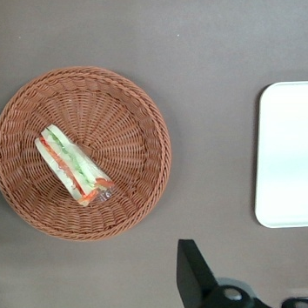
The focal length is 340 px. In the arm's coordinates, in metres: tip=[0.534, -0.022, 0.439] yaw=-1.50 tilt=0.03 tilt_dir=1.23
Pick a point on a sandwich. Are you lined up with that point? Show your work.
Sandwich: at (75, 165)
Spot straight below the gripper: (103, 128)
Offset right in the picture ≈ -0.041 m
Offset up in the picture ≈ -0.045 m
Picture right, in the arm's axes = (cos(yaw), sin(yaw)) = (cos(-1.50), sin(-1.50)) = (0.071, -0.997)
Picture up, in the arm's axes = (-sin(yaw), cos(yaw)) = (0.997, 0.071)
Move = offset right × picture right + offset up × picture up = -0.041 × (0.071, -0.997) + (-0.045) × (0.997, 0.071) = (-0.048, 0.038) m
New position = tip + move = (0.534, -0.022) + (-0.048, 0.038) = (0.486, 0.016) m
Distance to move = √((-0.048)² + 0.038²) = 0.061 m
Lined up (within 0.02 m)? 0.061 ≥ 0.02, so no
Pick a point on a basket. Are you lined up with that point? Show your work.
Basket: at (21, 105)
Spot straight below the gripper: (103, 128)
Offset right in the picture ≈ -0.131 m
Offset up in the picture ≈ 0.042 m
Picture right, in the arm's axes = (cos(yaw), sin(yaw)) = (cos(-1.50), sin(-1.50)) = (0.071, -0.997)
Picture up, in the arm's axes = (-sin(yaw), cos(yaw)) = (0.997, 0.071)
Move = offset right × picture right + offset up × picture up = -0.131 × (0.071, -0.997) + 0.042 × (0.997, 0.071) = (0.033, 0.134) m
New position = tip + move = (0.534, -0.022) + (0.033, 0.134) = (0.567, 0.112) m
Distance to move = √(0.033² + 0.134²) = 0.138 m
Lined up (within 0.02 m)? 0.138 ≥ 0.02, so no
